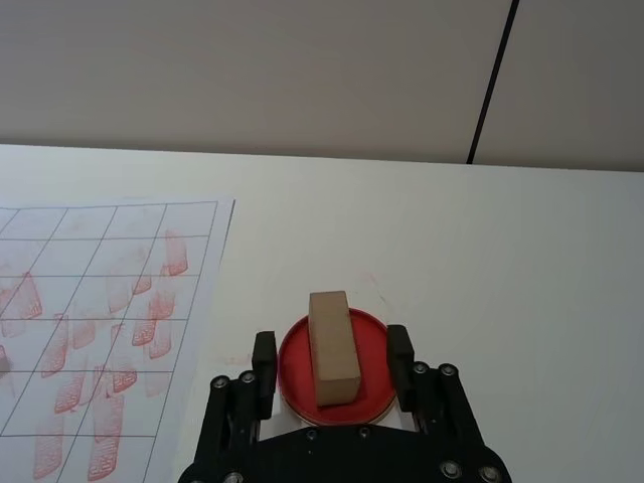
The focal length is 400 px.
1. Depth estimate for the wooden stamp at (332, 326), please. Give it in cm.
18.2cm
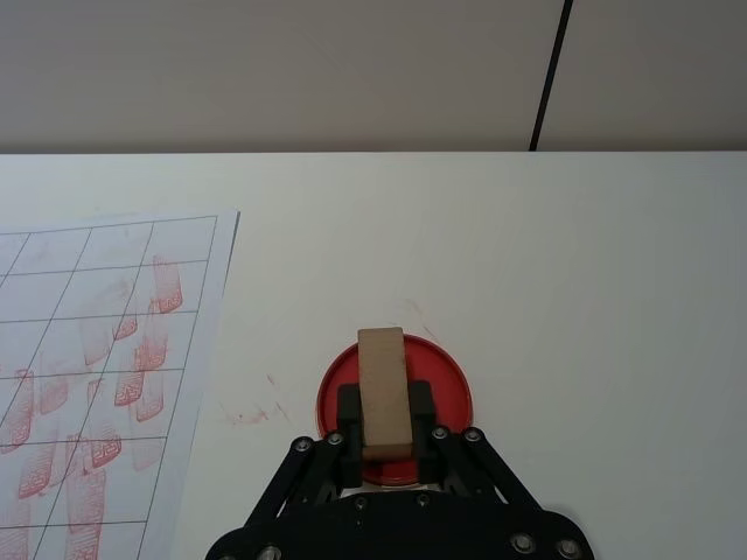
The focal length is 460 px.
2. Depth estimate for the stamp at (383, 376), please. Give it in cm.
17.3cm
